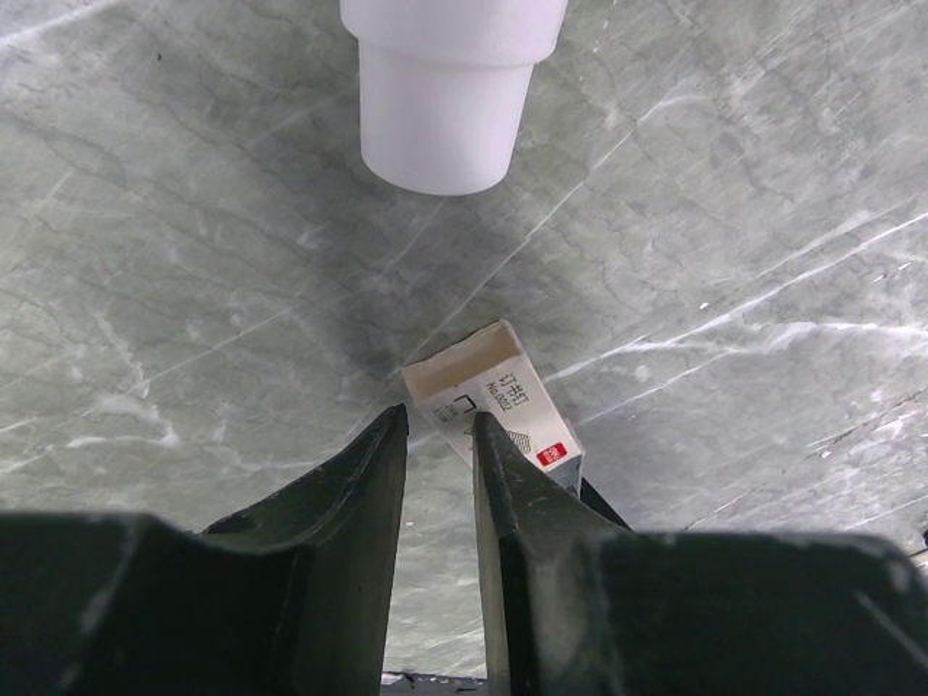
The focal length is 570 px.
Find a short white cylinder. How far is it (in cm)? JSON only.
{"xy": [440, 123], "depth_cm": 7.9}
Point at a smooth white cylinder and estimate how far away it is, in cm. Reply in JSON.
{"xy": [445, 65], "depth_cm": 7.2}
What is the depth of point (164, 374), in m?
0.131
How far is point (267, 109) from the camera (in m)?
0.097
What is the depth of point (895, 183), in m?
0.154
